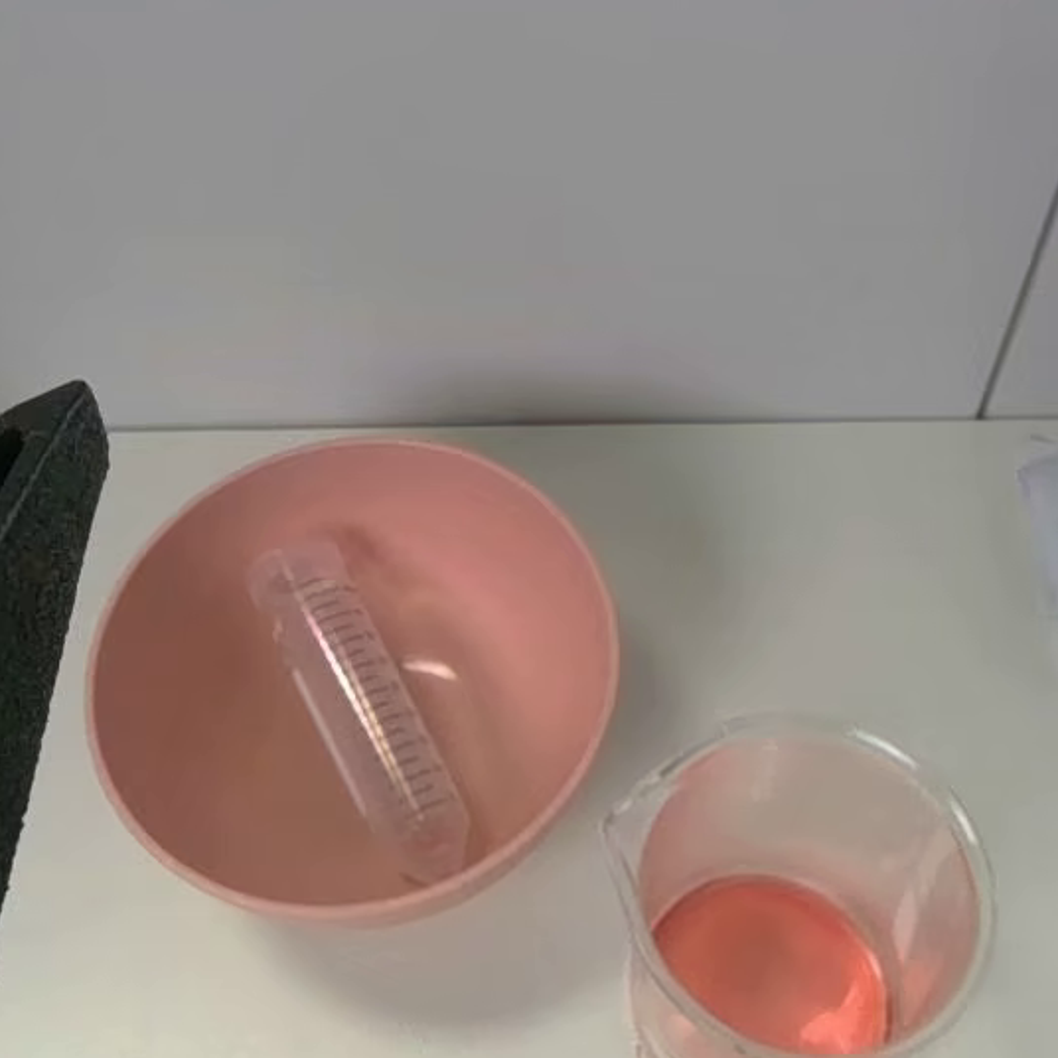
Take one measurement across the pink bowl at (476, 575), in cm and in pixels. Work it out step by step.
Real size: about 14.8 cm
Opposite edges: (89, 681), (614, 681)
Apparent size = 614 - 89 = 525 px
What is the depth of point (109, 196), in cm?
40.6
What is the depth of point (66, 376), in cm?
48.0
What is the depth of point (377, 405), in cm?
49.2
